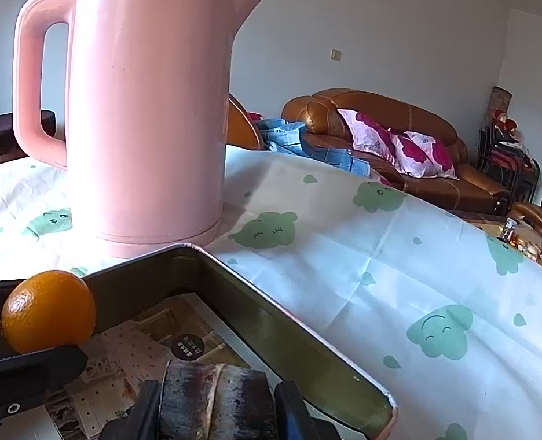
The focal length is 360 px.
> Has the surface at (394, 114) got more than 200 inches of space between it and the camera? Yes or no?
No.
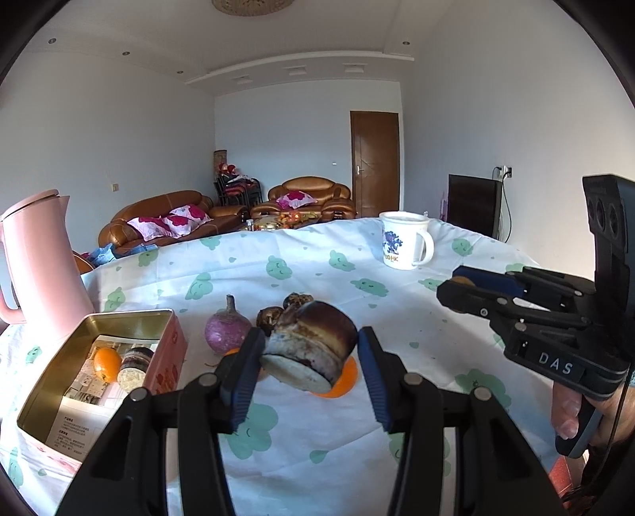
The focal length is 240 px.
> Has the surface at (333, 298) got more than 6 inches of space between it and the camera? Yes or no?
Yes.
